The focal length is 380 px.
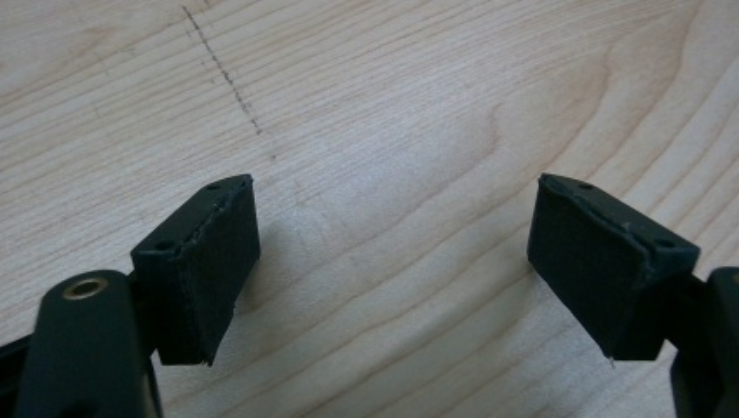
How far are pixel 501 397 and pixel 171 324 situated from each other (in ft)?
0.25

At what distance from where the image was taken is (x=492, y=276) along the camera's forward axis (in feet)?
0.34

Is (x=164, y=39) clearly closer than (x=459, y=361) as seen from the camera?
No

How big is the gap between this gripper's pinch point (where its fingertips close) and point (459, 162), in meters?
0.02

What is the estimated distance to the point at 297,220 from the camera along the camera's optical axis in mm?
106

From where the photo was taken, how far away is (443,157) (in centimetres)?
11.6

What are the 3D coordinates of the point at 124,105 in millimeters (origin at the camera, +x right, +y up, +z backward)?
(-77, 33, -118)

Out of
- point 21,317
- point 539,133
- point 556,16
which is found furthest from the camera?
point 556,16

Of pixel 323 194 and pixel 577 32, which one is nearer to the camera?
pixel 323 194

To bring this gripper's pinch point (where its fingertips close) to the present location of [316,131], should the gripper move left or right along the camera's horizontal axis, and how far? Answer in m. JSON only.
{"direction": "left", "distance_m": 0.026}

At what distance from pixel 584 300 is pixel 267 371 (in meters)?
0.07

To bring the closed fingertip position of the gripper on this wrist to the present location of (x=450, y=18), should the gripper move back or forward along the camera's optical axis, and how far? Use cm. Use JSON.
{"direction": "forward", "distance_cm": 2.8}

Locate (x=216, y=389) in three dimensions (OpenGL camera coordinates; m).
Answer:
(-0.036, -0.043, -0.089)

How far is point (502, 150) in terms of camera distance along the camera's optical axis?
11.8cm

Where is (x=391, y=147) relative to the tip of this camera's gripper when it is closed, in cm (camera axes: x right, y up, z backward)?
(-0.3, 2.1, -0.5)

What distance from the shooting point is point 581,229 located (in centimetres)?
7.6

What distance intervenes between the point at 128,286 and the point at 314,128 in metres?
0.07

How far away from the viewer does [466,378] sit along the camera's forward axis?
0.09 m

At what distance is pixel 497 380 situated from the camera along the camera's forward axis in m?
0.09

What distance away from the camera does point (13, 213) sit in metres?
0.10

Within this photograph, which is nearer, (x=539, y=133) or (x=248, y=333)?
(x=248, y=333)

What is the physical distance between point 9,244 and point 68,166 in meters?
0.03

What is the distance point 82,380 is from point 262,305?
0.05 m

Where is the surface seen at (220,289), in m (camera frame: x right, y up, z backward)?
(-0.029, -0.016, -0.074)

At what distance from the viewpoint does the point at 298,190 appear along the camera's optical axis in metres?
0.11

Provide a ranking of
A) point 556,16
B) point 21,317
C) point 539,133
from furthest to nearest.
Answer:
1. point 556,16
2. point 539,133
3. point 21,317
